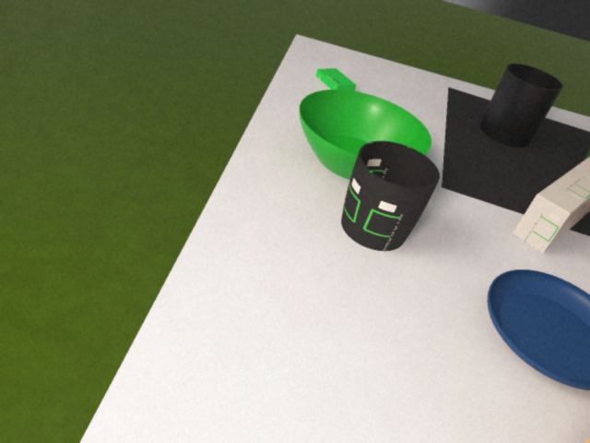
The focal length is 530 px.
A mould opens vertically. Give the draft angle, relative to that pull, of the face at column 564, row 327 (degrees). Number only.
90
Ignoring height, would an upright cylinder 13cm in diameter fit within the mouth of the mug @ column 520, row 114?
No
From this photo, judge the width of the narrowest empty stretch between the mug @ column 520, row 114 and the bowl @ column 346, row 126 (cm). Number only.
18
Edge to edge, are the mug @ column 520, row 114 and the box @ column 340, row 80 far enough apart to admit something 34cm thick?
No
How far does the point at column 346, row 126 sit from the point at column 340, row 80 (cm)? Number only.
15
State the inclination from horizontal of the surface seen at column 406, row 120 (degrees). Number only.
68
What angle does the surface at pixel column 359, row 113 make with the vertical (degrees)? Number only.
33
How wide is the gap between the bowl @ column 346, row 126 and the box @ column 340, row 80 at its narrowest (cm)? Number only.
11
